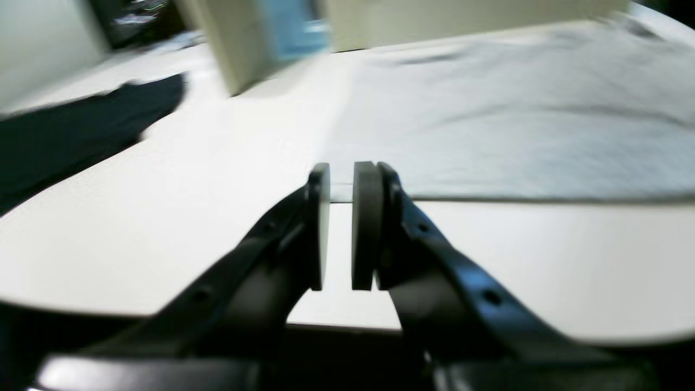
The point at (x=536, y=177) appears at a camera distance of 10.4 inches.
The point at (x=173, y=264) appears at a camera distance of 9.7 inches.
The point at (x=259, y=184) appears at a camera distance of 12.4 inches.
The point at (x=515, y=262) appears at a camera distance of 8.1 inches.
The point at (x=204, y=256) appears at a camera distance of 9.8 inches.
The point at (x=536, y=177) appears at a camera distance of 10.5 inches.
